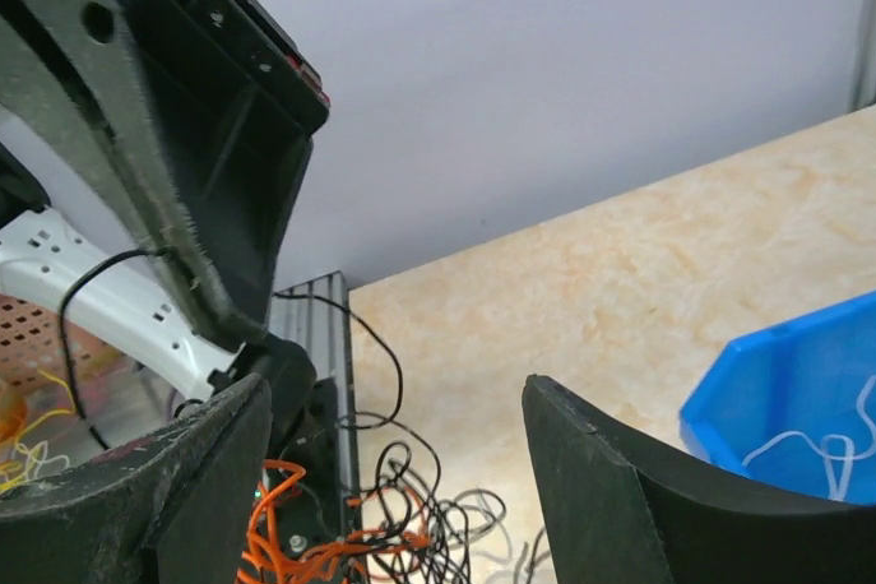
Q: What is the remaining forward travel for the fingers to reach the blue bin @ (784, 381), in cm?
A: 12.0
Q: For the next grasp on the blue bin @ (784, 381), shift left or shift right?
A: right
